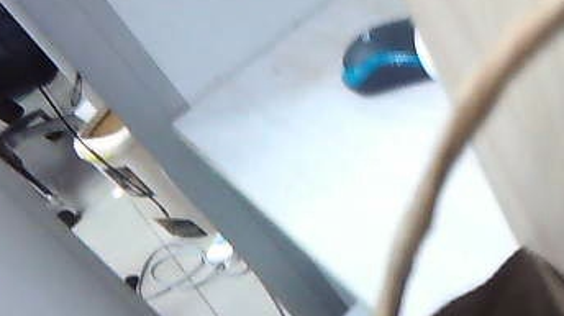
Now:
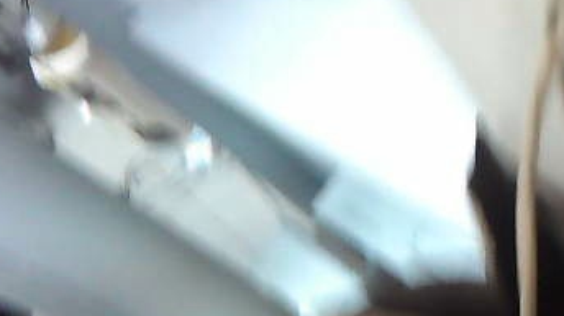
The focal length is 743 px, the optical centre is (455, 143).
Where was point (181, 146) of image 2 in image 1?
[204, 247]
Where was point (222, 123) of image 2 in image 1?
[245, 234]
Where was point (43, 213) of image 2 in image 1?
[41, 304]
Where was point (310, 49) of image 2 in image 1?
[351, 173]
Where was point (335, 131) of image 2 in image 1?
[362, 267]
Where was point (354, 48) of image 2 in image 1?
[398, 178]
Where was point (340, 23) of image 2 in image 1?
[386, 150]
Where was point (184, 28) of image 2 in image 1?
[226, 133]
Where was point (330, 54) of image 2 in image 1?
[371, 182]
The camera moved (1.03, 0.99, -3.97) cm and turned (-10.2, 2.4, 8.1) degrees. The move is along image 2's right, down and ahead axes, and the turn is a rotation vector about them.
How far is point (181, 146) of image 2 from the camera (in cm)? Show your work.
Same point in image 1: (204, 247)
Lens distortion: small
Without the rotation = (204, 247) rotated by (10.2, -2.4, -8.1) degrees = (180, 152)
Disparity in y = 152 - 146 = 6 px, too small to triangulate
Depth by eye ≈ 185.1 cm
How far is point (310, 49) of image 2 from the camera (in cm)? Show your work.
Same point in image 1: (351, 173)
Lens distortion: small
Without the rotation = (351, 173) rotated by (10.2, -2.4, -8.1) degrees = (314, 57)
Disparity in y = 57 - 49 = 8 px, too small to triangulate
Depth by eye ≈ 53.0 cm
